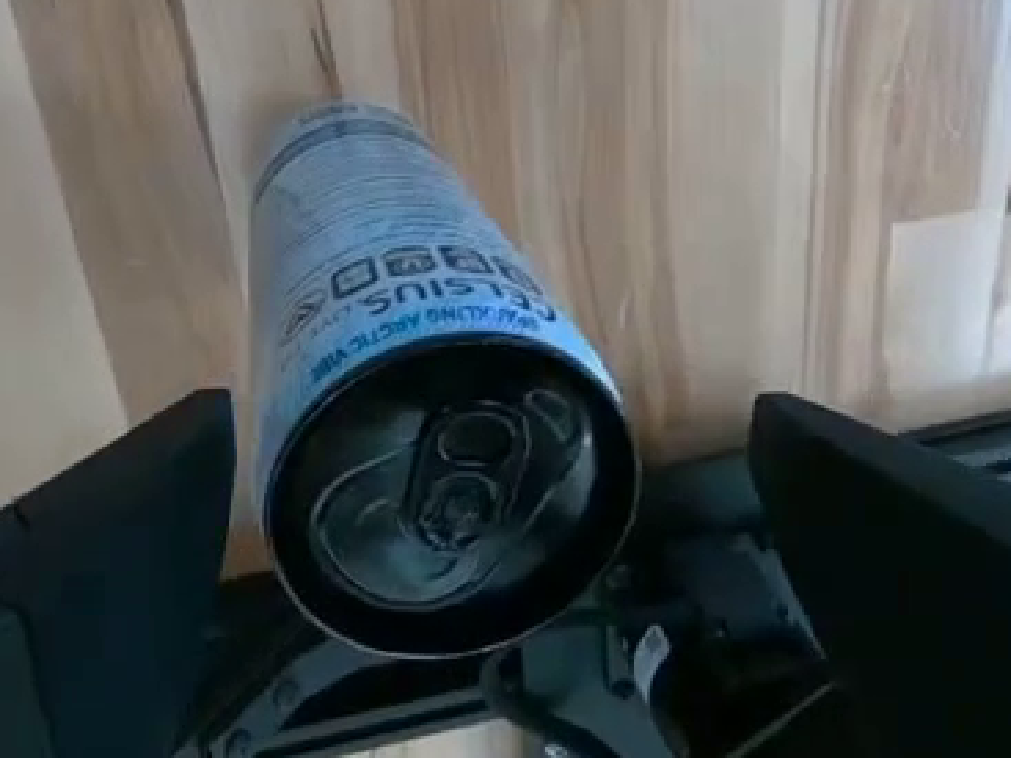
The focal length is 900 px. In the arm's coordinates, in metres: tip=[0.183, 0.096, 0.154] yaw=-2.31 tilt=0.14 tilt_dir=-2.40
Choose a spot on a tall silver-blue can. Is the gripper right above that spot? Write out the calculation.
Tall silver-blue can: at (414, 373)
Where the gripper would land: (497, 373)
Gap right in the picture ≈ -0.011 m
Gap up in the picture ≈ 0.001 m
Picture right, in the arm's axes = (cos(yaw), sin(yaw)) = (cos(-2.31), sin(-2.31)) = (-0.674, -0.739)
Picture up, in the arm's axes = (-sin(yaw), cos(yaw)) = (0.739, -0.674)
Move = gap right * picture right + gap up * picture up = -0.011 * (-0.674, -0.739) + 0.001 * (0.739, -0.674) = (0.008, 0.007) m
Goal = tip + move = (0.183, 0.096) + (0.008, 0.007) = (0.191, 0.103) m
Length of the move = sqrt(0.008^2 + 0.007^2) = 0.011 m
Lined up (within 0.02 m)? 0.011 < 0.02, so yes
